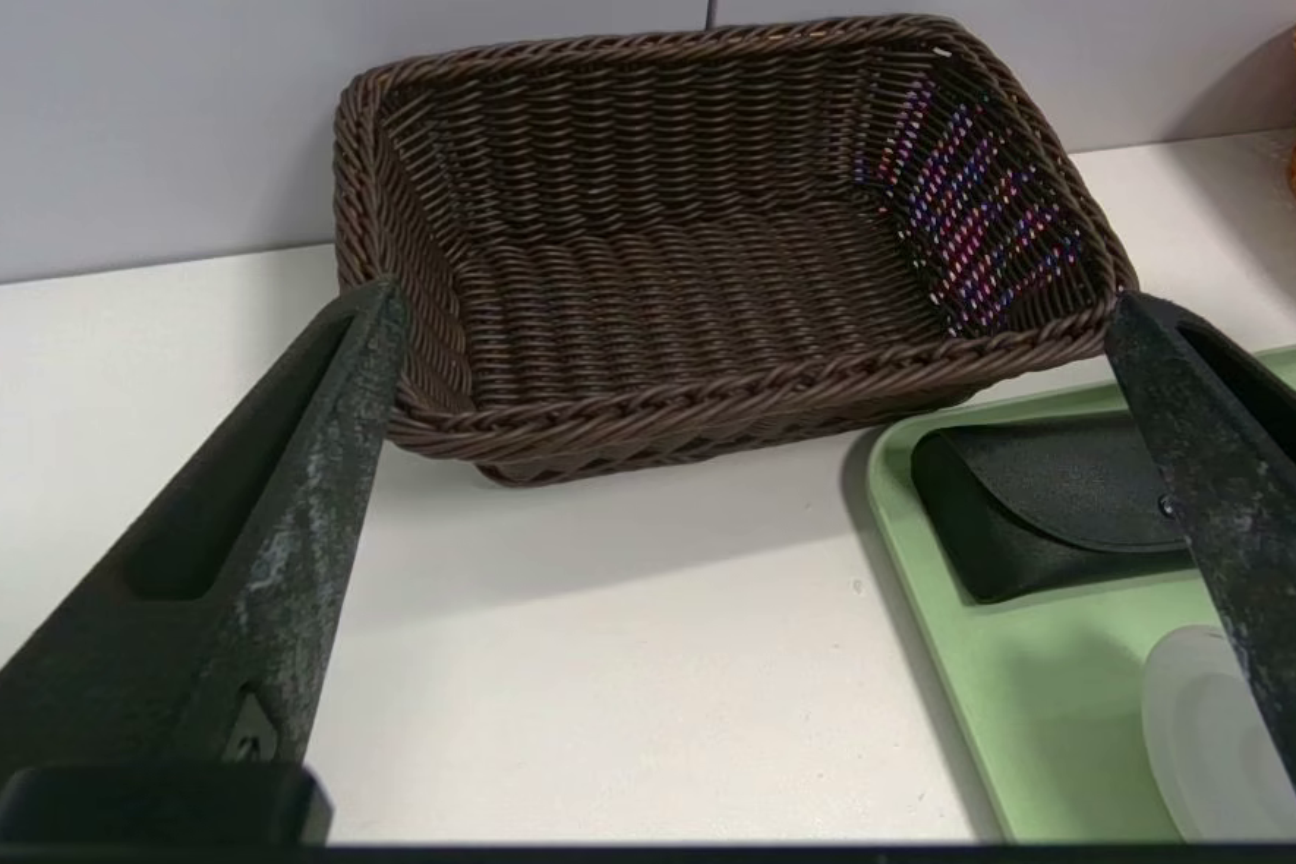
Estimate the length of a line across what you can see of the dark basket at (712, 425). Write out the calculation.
Actual size ~ 19.0 cm
Edges: (699, 30), (764, 447)
Size in pixels = sqrt((764 - 699)**2 + (447 - 30)**2) = 422 px
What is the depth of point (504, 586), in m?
0.377
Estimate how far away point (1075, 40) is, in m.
0.497
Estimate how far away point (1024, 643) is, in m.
0.373
